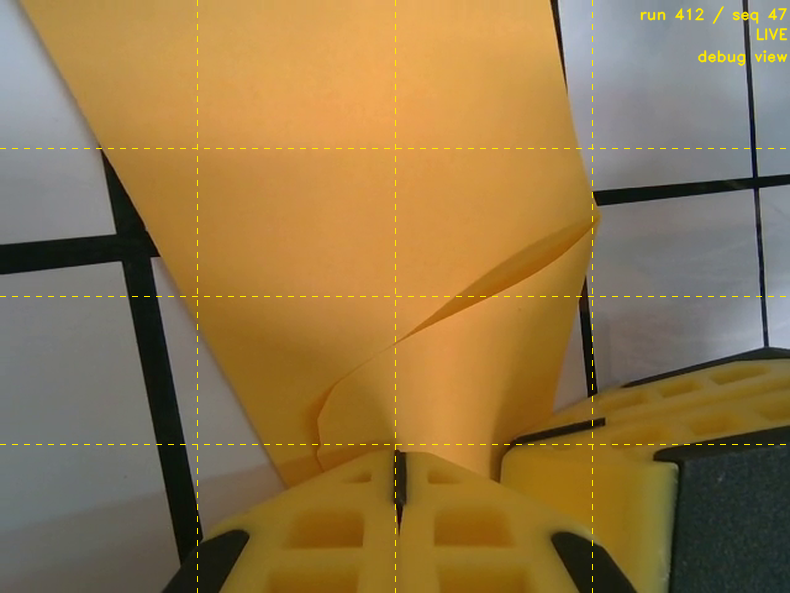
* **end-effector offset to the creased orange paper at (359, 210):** left 8 millimeters / up 46 millimeters / forward 21 millimeters
